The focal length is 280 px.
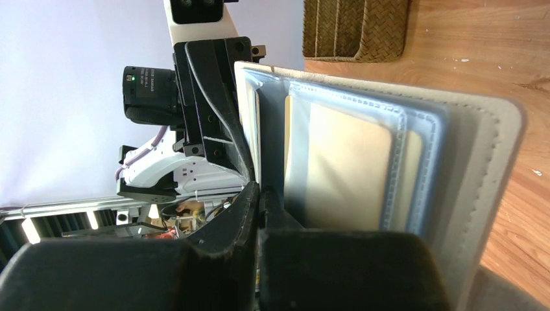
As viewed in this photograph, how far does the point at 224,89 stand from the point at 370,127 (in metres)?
0.152

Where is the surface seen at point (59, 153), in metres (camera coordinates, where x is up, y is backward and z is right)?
(0.002, -0.814, -0.629)

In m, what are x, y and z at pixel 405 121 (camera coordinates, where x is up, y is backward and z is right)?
(0.008, -0.070, 0.033)

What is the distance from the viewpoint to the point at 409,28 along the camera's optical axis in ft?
1.159

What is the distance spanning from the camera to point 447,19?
0.297 m

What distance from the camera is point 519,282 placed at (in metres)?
0.244

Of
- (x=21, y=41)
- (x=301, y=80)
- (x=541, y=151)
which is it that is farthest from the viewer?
(x=21, y=41)

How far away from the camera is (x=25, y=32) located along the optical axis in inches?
26.16

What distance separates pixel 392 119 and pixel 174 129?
308 millimetres

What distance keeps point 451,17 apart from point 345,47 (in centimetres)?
16.1

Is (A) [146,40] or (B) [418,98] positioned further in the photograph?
(A) [146,40]

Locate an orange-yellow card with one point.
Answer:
(347, 168)

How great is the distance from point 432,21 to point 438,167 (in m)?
0.329

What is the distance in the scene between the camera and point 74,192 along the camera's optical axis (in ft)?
2.887

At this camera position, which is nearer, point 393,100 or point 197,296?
point 197,296

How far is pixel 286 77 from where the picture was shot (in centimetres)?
12.3

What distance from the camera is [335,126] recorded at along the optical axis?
95 mm

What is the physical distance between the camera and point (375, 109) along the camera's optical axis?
7.8cm
